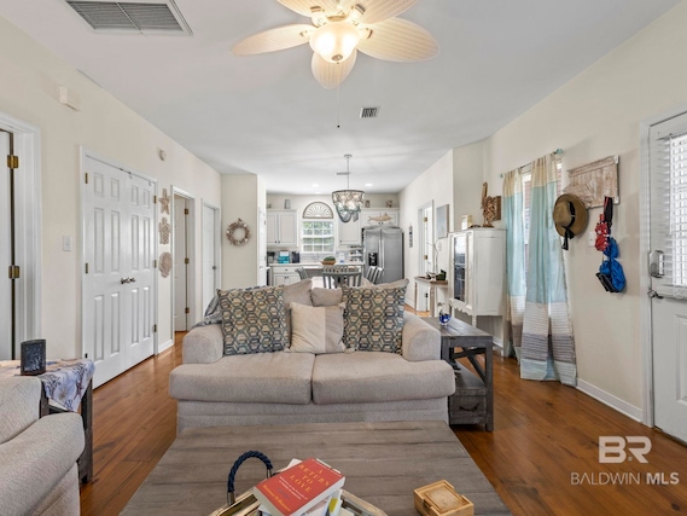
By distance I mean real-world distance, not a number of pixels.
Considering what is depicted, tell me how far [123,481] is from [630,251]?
3.58 metres

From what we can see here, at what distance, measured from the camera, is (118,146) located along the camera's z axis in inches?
139

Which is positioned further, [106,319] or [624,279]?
[106,319]

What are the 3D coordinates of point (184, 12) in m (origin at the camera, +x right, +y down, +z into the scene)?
(-0.99, -1.51, 2.22)

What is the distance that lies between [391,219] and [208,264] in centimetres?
459

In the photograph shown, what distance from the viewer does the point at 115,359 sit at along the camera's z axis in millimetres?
3514

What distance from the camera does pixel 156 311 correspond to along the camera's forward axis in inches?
169

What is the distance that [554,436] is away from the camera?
2.40 meters

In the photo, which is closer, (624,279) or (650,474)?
(650,474)

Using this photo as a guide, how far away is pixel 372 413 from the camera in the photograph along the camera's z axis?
7.38 feet

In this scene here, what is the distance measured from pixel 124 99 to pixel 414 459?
3.91 m

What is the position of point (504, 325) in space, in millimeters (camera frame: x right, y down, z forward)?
(1854, 783, 4274)

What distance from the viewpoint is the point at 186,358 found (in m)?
2.39

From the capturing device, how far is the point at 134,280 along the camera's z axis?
3.83 m

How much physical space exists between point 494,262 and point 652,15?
250 cm

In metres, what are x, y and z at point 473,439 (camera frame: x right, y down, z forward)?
(0.84, 1.16, 2.37)

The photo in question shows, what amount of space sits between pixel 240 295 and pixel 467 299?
287cm

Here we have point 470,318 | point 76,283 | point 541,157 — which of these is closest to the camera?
point 76,283

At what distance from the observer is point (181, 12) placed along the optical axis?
222cm

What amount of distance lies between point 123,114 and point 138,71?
825 millimetres

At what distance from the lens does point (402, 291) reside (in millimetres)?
2833

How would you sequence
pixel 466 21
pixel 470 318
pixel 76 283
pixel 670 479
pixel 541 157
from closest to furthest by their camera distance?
pixel 670 479 → pixel 466 21 → pixel 76 283 → pixel 541 157 → pixel 470 318

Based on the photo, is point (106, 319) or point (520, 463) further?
point (106, 319)
